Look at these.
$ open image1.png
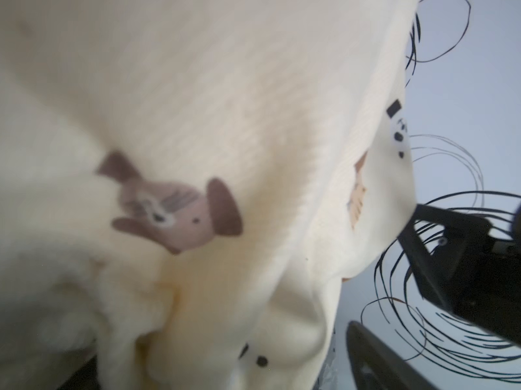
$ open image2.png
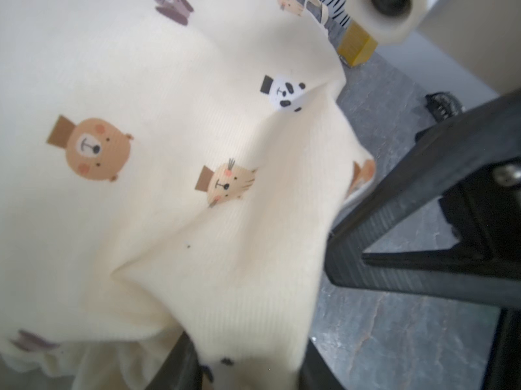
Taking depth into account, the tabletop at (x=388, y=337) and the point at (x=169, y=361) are eight inches apart.
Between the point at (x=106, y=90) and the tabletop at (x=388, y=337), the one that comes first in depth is the point at (x=106, y=90).
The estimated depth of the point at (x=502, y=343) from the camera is nine inches.
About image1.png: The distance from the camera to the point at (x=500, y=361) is sixteen inches.
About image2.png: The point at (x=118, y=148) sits four inches from the camera.
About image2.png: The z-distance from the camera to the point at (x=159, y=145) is four inches.
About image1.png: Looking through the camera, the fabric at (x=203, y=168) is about two inches away.
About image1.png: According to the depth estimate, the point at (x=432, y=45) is eighteen inches from the camera.
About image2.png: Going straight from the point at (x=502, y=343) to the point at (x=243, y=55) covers thirteen inches.
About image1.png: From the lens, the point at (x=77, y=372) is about two inches away.
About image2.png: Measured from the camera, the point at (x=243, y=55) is six inches away.
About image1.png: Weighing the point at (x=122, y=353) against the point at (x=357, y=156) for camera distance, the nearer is the point at (x=122, y=353).
